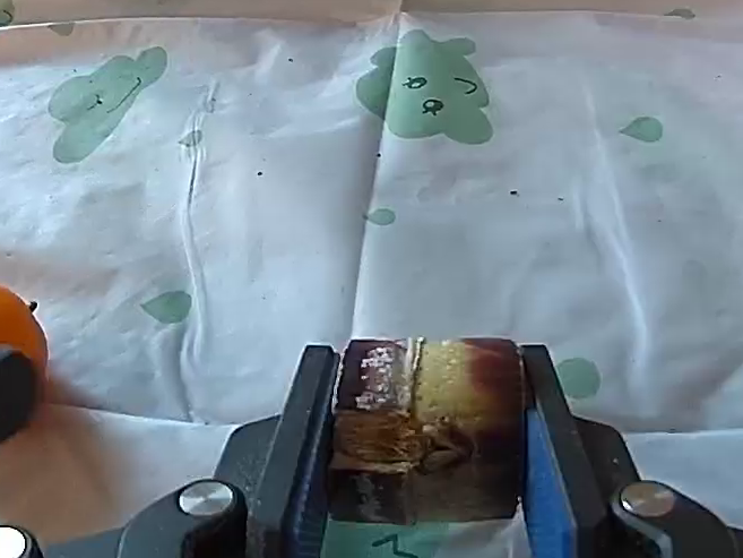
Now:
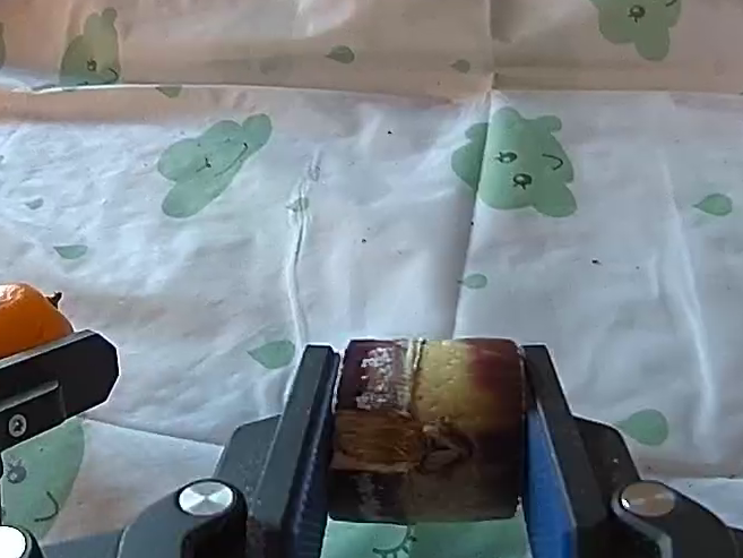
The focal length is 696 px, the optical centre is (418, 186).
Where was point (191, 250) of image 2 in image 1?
[82, 196]
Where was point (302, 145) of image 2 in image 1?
[198, 77]
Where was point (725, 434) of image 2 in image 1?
[662, 383]
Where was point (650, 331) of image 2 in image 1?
[576, 269]
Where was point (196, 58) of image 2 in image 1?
out of view
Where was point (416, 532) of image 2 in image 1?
hidden
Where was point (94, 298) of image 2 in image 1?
out of view
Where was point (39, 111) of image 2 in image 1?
out of view
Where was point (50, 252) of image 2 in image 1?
out of view
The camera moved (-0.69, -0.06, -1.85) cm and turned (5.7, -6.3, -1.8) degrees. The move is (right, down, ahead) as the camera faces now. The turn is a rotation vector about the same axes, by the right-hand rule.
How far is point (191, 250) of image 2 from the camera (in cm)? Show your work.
In image 1: (82, 196)
Lens distortion: too large to triangulate
Depth ≈ 23.2 cm
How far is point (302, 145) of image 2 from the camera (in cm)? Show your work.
In image 1: (198, 77)
Lens distortion: too large to triangulate
Depth ≈ 27.9 cm
